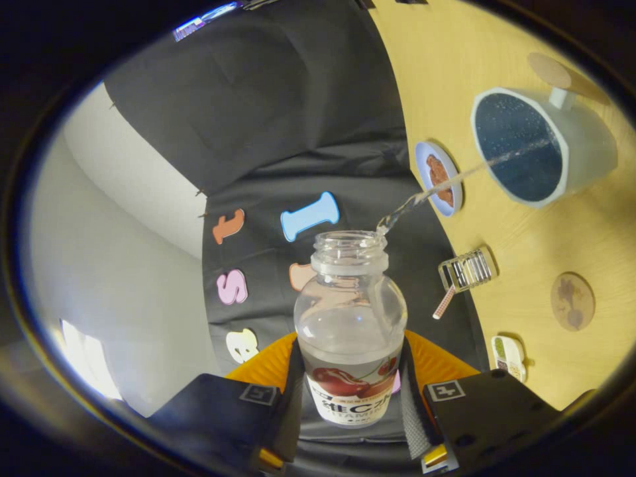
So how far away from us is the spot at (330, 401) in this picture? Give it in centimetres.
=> 10.1 cm
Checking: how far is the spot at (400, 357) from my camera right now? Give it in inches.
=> 4.1 in
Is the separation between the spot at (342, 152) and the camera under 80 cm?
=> No
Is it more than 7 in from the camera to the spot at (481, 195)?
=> Yes
